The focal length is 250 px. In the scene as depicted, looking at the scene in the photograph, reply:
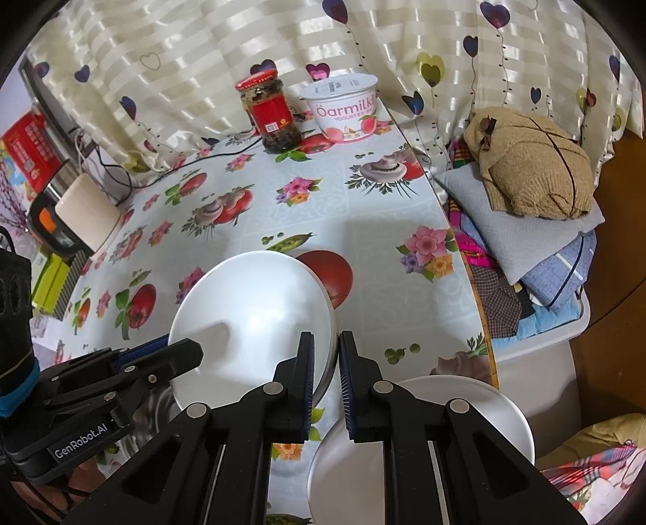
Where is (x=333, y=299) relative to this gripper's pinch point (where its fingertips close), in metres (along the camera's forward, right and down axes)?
(0.073, 0.008, -0.016)

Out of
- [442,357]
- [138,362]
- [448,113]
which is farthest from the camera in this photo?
[448,113]

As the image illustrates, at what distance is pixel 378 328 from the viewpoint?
179 mm

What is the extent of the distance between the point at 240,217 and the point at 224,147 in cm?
27.9

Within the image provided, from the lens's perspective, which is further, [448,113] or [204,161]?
[204,161]

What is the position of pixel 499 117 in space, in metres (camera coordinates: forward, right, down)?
(0.303, 0.329, -0.292)

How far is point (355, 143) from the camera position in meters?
0.33

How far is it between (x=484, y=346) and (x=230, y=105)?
0.56 metres

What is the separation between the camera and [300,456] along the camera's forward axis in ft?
0.47

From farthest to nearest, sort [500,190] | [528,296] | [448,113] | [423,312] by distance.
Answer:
[528,296] > [448,113] > [500,190] > [423,312]

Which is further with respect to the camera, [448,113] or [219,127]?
[219,127]

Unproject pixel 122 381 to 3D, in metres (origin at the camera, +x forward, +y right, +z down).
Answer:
(0.082, -0.096, 0.051)

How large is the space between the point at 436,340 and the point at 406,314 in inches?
1.21

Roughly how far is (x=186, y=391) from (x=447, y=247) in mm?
224

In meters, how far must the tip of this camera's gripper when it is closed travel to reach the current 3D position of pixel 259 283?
0.06

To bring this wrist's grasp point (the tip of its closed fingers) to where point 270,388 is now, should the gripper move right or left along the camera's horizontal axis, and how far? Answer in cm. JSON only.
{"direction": "left", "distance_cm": 1.9}

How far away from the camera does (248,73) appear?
317 millimetres

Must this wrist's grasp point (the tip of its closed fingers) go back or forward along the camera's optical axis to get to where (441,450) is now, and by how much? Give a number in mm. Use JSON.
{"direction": "back", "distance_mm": 73}

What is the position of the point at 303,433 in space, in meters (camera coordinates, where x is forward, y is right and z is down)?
(0.064, -0.006, 0.048)

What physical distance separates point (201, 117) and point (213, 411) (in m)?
0.55

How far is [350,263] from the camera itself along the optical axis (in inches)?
8.49

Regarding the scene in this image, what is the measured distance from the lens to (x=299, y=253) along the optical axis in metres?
0.24

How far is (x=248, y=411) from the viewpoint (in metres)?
0.07

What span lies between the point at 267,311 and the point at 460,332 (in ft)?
0.45

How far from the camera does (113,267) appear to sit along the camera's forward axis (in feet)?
1.16

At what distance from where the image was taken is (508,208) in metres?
0.34

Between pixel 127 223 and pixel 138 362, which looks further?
pixel 127 223
